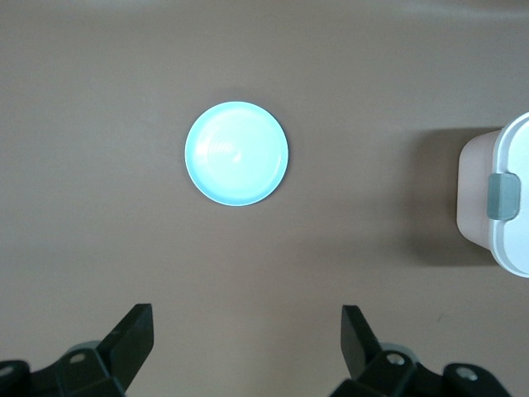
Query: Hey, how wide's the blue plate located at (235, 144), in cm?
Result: Approximately 18.6cm.
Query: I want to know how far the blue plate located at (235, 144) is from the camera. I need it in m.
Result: Approximately 0.585m.
